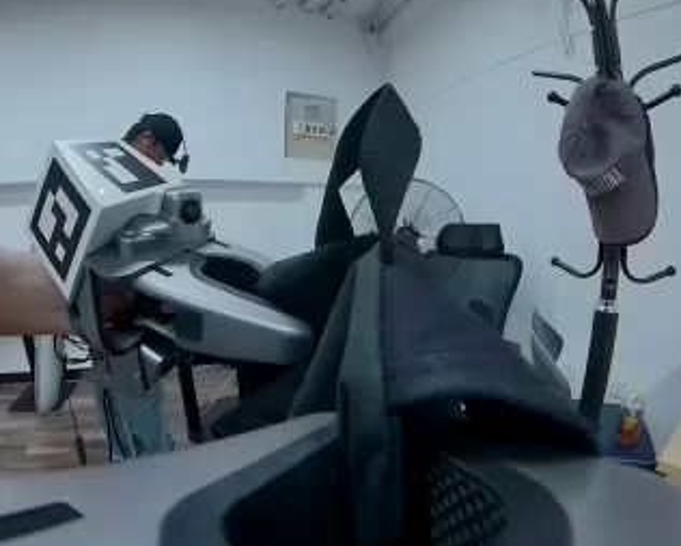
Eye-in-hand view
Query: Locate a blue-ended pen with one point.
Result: I don't see any blue-ended pen in this image.
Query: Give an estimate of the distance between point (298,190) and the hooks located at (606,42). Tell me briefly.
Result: About 236.4 cm.
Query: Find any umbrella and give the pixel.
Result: I'd need a view that shows the umbrella, and this one doesn't.
